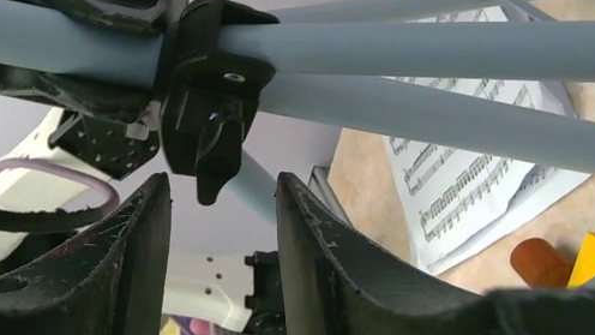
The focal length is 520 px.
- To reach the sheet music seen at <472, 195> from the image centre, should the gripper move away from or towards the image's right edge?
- Towards
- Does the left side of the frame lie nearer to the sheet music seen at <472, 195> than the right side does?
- No
